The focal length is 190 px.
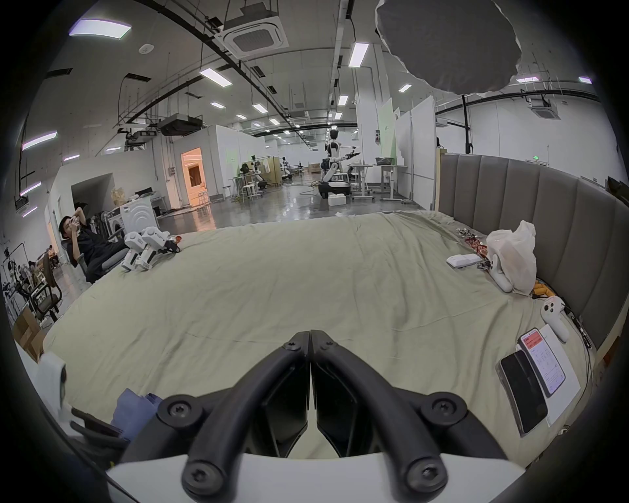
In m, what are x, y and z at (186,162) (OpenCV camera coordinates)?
(-5.047, -3.541, 5.648)

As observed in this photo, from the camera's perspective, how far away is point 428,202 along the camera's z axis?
7.770 feet

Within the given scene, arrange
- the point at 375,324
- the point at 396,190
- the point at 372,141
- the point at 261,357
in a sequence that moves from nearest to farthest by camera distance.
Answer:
the point at 261,357, the point at 375,324, the point at 396,190, the point at 372,141

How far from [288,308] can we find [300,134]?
23.536ft

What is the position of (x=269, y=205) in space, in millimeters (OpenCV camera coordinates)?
(-1052, -1077, 4136)

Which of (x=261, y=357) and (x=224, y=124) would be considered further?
(x=224, y=124)

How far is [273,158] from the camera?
20.302 ft

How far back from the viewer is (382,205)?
318.0cm

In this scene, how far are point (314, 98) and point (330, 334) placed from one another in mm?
8107

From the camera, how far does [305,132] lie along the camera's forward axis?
6.026m

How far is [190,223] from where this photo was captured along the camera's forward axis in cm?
379.7

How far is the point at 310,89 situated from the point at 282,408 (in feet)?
27.037

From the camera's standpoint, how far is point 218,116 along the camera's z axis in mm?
5408

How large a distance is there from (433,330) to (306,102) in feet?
26.710

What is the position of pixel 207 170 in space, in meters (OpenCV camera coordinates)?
(-3.990, -3.020, 5.753)

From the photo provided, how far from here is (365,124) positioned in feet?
15.255

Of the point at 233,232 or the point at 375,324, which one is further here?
the point at 233,232

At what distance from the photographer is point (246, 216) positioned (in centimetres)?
353.2

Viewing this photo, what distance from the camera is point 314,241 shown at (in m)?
0.701

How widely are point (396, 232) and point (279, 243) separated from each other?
0.471 meters

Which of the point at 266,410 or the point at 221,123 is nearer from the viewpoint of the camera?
the point at 266,410

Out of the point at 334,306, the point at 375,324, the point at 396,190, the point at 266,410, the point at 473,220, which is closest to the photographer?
the point at 266,410

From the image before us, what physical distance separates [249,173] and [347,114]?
4247 millimetres
